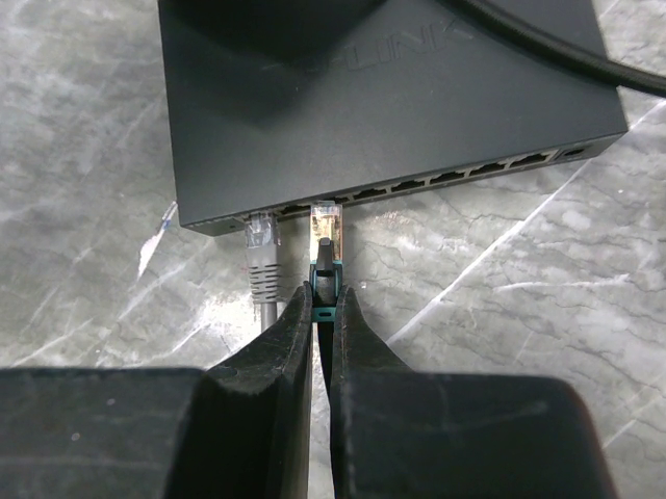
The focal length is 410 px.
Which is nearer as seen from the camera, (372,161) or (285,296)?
(372,161)

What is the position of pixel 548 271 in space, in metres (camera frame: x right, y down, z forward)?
(0.078, 0.009, 0.152)

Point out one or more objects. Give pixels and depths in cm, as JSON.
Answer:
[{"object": "grey plug", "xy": [260, 237], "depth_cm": 15.7}, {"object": "switch", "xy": [416, 104], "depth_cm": 14.4}, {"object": "desk", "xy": [520, 301], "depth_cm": 15.3}, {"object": "teal boot", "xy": [325, 279], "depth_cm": 15.0}]

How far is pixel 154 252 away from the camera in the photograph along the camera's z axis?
0.184m

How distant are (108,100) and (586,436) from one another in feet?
0.757

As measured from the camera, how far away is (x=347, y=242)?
16.8 centimetres

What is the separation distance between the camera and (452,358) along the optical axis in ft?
0.508

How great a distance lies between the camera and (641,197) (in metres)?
0.149

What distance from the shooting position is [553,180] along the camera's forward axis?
15.6 centimetres

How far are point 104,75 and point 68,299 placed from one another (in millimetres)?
111

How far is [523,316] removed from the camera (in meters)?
0.152

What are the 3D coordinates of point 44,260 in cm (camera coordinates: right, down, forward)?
(-14.3, 0.6, 19.5)

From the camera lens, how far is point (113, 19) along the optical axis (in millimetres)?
204

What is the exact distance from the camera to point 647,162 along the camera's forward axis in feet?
0.493

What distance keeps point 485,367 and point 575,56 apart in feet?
0.367

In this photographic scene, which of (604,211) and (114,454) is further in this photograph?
(604,211)

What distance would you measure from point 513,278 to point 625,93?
0.272 feet
